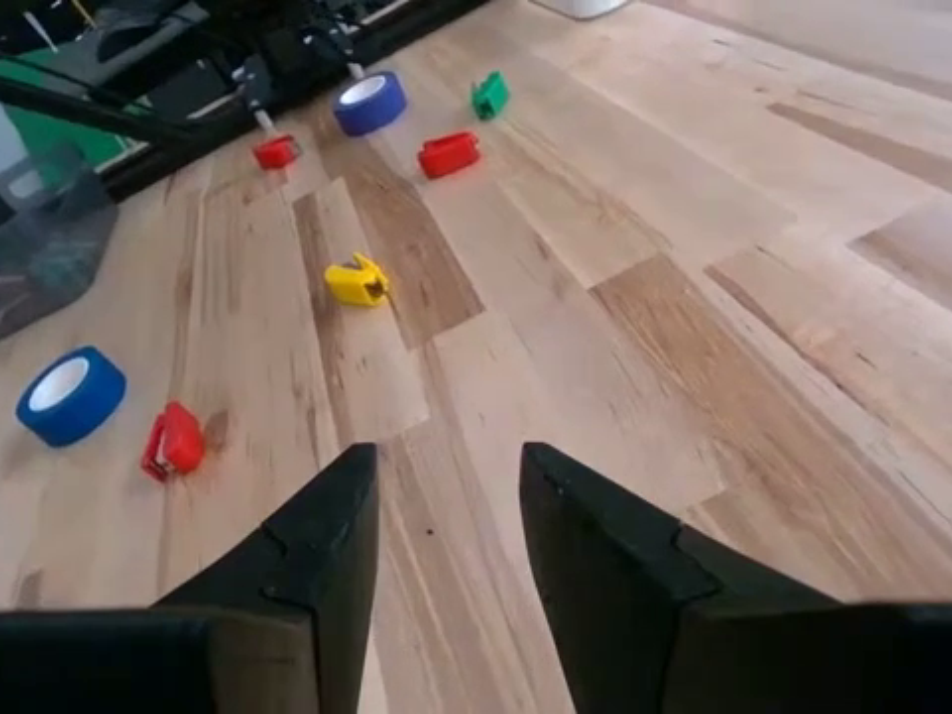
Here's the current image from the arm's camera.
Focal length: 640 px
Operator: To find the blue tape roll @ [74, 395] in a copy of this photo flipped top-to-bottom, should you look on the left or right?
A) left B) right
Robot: A) left
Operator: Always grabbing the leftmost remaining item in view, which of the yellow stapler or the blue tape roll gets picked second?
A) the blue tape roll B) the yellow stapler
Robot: B) the yellow stapler
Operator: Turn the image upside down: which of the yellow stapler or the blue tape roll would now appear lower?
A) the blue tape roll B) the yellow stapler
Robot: B) the yellow stapler
